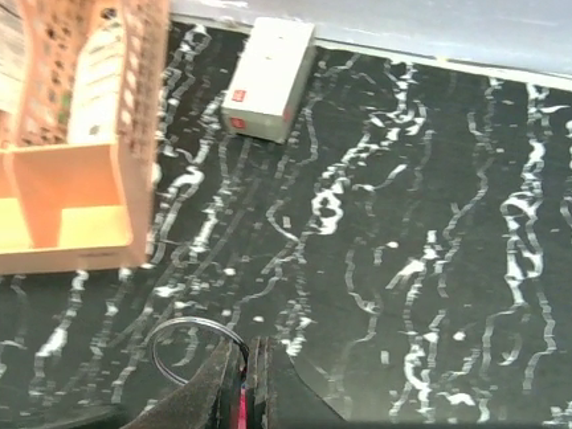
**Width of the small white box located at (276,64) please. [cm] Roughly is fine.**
6cm

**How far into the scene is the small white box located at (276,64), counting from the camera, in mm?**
468mm

